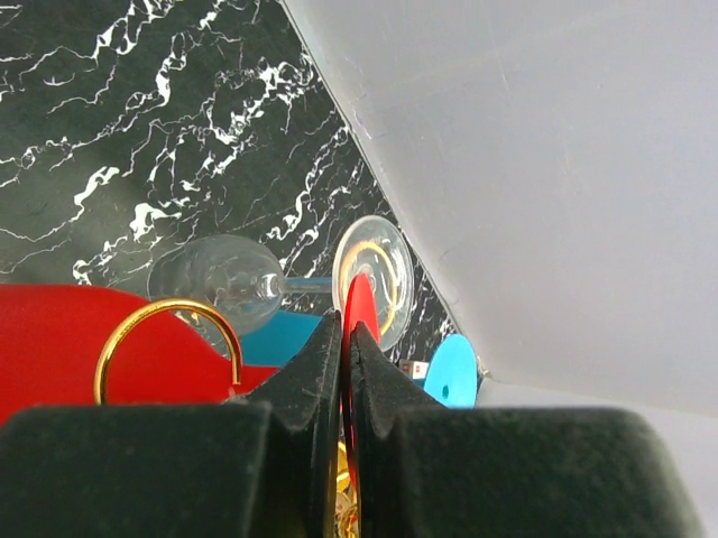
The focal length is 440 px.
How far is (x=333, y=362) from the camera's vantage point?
103 mm

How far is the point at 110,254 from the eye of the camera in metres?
0.41

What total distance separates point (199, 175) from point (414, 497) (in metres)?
0.50

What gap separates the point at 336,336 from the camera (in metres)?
0.12

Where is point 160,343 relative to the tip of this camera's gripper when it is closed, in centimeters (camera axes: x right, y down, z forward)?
(-7.1, 0.8, 1.8)

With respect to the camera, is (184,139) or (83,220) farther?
(184,139)

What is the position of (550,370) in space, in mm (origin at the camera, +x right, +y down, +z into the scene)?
(457, 226, 1004)

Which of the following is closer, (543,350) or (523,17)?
(523,17)

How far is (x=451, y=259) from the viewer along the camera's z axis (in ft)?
2.82

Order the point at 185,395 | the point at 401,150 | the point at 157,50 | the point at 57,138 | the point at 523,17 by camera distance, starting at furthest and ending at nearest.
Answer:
the point at 401,150
the point at 523,17
the point at 157,50
the point at 57,138
the point at 185,395

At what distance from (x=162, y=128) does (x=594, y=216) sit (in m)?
0.61

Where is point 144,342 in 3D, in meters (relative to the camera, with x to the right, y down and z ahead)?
(-0.078, 0.027, 0.166)

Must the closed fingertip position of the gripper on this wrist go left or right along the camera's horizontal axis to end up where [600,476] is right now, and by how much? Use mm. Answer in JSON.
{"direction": "right", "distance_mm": 19}

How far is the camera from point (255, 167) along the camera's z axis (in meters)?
0.54

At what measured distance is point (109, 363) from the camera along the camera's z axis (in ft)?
0.50

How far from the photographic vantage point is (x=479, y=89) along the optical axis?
1.946 feet

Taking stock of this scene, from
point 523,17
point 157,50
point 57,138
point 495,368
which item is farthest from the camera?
point 495,368

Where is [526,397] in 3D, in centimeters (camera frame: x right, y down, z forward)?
(43.2, 30.8, 107.5)

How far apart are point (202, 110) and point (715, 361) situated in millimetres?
920

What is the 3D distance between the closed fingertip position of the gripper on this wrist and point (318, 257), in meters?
0.48

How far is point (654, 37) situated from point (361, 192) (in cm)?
41.5

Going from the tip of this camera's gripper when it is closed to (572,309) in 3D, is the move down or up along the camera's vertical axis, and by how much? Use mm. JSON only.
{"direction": "down", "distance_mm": 53}

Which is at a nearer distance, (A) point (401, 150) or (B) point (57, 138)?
(B) point (57, 138)

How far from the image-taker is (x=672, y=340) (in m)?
0.78

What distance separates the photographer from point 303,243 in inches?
23.92

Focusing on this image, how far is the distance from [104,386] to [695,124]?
0.65 metres

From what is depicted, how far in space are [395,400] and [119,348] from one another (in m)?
0.12
